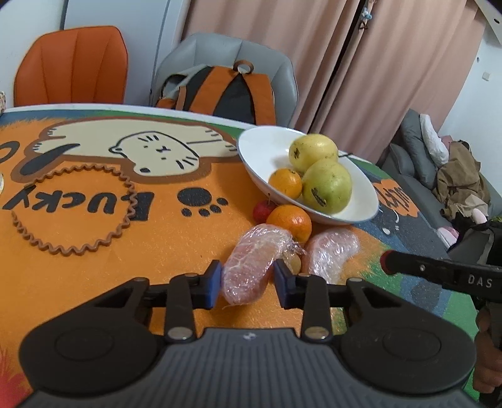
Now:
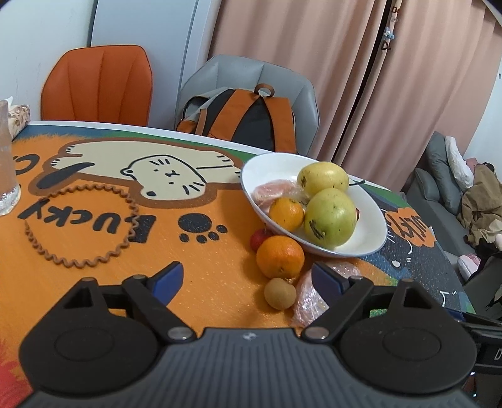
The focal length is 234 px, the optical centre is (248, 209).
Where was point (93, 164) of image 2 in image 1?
[78, 144]
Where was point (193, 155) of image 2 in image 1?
[181, 131]
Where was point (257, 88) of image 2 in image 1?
[236, 65]
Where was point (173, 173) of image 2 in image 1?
[164, 148]
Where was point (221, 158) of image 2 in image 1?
[209, 132]
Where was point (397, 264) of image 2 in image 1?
[388, 232]
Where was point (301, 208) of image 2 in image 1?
[299, 178]
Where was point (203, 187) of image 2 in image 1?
[196, 161]
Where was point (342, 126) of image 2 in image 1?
[316, 102]
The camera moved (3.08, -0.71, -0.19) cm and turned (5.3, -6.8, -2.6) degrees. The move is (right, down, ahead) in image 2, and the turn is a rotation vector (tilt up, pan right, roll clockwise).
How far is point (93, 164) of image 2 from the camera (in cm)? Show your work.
Match in image 1: (78, 144)
Lens distortion: too large to triangulate
Depth: about 28.2 cm
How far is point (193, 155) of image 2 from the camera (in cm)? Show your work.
Match in image 1: (181, 131)
Lens distortion: too large to triangulate
Depth: about 36.2 cm
